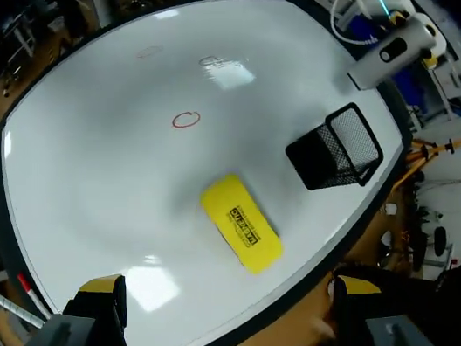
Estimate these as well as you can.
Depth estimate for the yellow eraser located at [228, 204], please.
Maybe 7.7 in.
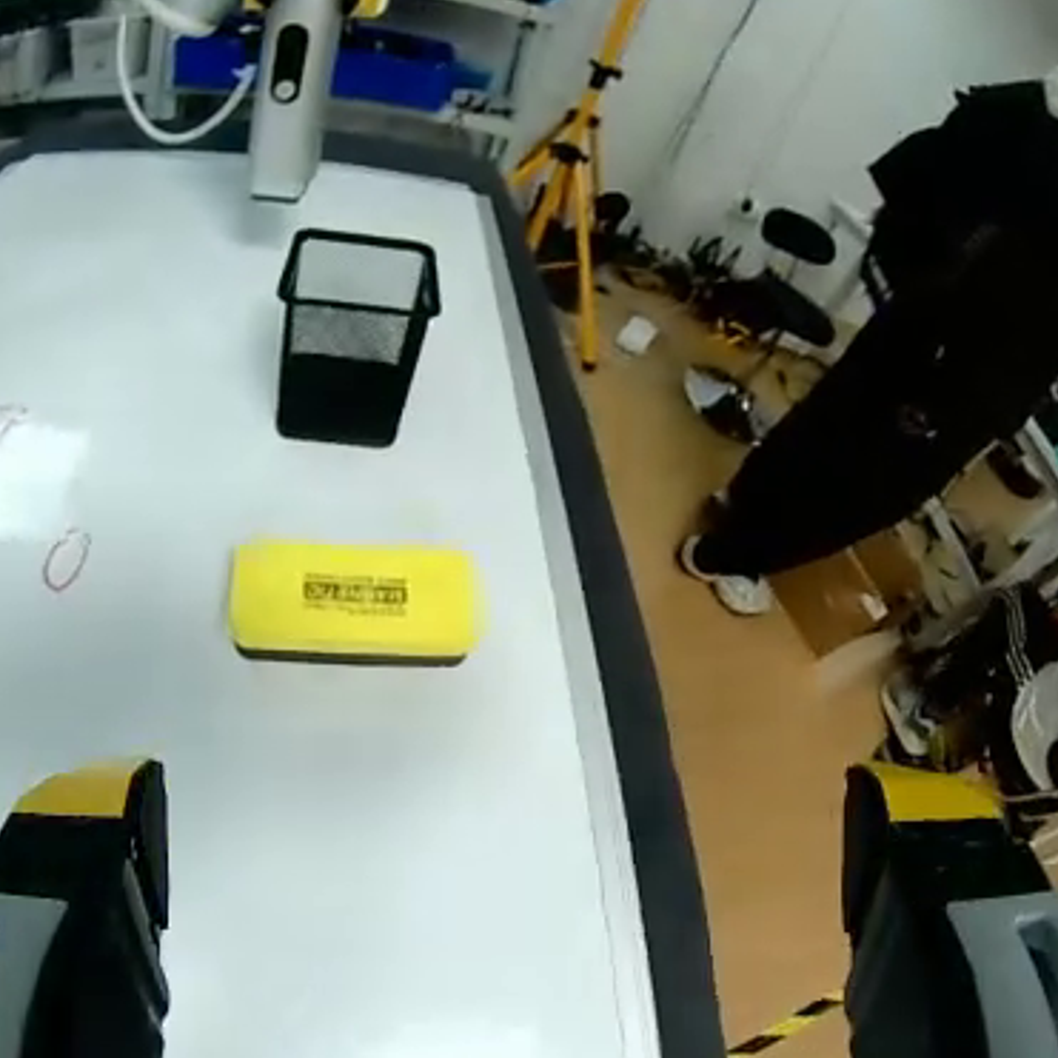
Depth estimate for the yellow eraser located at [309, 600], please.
Maybe 9.7 in.
